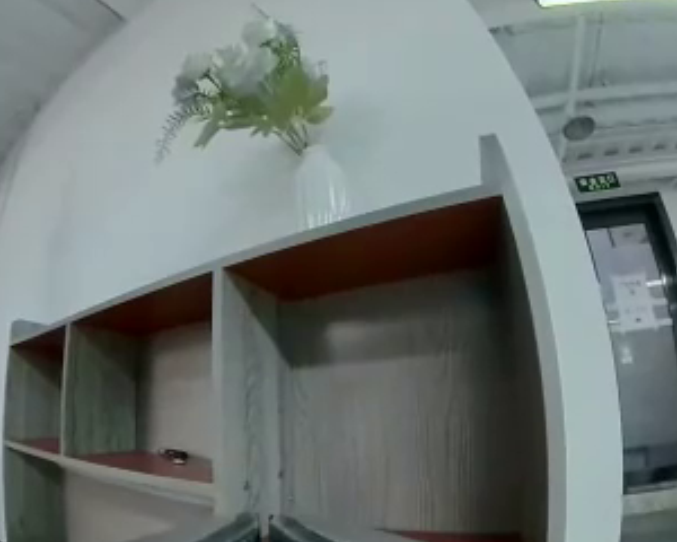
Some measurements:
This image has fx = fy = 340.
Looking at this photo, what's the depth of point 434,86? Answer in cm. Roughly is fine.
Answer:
47 centimetres.
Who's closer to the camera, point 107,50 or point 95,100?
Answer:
Point 95,100.
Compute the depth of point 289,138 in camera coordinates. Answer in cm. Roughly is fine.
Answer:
41 centimetres.
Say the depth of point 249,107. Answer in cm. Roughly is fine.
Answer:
39 centimetres.
